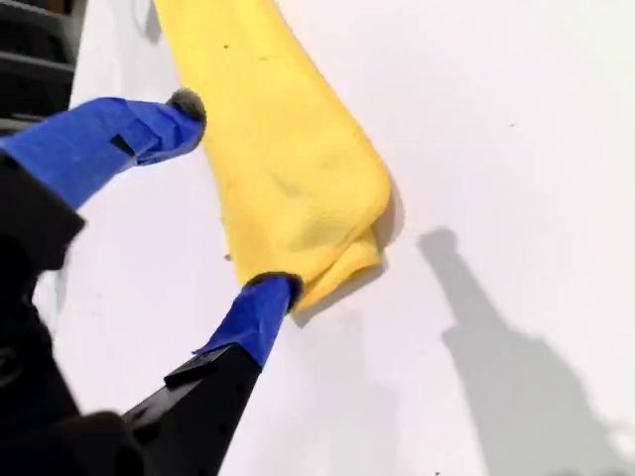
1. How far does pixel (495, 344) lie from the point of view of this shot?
approx. 19 cm
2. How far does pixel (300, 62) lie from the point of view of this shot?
approx. 26 cm
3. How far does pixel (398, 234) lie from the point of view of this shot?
approx. 23 cm
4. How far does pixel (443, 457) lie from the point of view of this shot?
approx. 21 cm
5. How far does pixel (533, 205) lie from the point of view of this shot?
approx. 18 cm
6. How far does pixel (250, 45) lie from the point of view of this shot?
approx. 28 cm
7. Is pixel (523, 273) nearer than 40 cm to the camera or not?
yep
